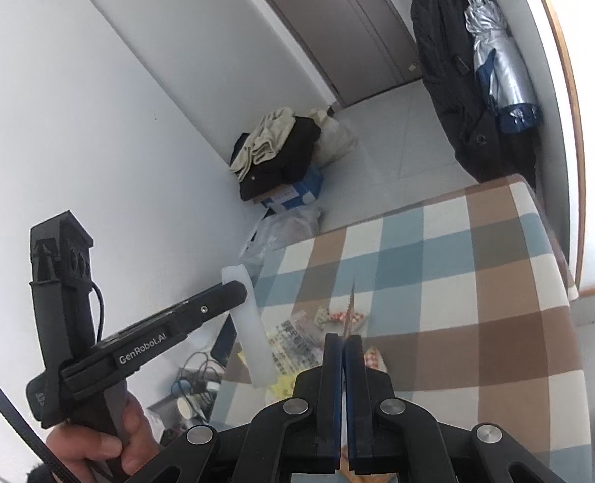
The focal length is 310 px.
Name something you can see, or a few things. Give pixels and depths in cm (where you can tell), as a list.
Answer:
- thin serrated strip (352, 311)
- desk (485, 296): 26.2 cm

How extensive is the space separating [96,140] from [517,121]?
136.1cm

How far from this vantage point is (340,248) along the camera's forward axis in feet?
1.524

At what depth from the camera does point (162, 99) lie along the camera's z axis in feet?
4.230

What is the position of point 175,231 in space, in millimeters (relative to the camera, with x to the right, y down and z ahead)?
(-529, -48, 1270)

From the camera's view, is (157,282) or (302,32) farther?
(302,32)

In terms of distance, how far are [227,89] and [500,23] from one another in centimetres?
166.5

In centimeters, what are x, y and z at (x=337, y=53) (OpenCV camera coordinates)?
(27.6, -158.0, 224.5)

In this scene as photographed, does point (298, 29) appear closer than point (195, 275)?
No

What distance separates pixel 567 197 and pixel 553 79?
18.0 cm

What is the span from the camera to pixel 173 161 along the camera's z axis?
130.9cm

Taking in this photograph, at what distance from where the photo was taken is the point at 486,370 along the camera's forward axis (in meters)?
0.215

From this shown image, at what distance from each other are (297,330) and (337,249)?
0.504 ft

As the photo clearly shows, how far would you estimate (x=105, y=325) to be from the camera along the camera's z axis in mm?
959

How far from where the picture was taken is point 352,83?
2.417m

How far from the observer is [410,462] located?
51 millimetres

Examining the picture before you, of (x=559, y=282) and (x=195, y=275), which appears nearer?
(x=559, y=282)

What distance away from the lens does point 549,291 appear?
0.214 m
